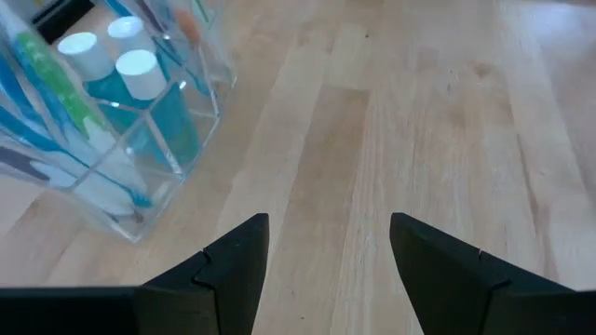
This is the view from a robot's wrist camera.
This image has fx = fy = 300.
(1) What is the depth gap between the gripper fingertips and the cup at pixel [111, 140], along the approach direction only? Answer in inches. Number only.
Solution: 3.0
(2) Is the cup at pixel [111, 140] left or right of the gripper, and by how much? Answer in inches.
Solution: 4.8 to the left
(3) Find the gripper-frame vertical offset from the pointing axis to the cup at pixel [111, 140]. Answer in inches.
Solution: 0.5 up
